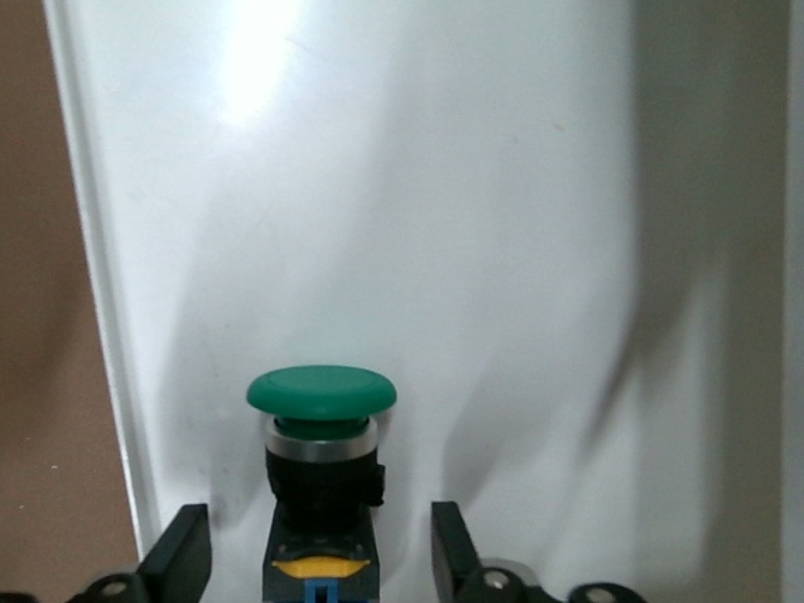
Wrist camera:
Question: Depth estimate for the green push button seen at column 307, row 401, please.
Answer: ~6.4 inches

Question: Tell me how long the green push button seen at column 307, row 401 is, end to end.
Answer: ~1.8 inches

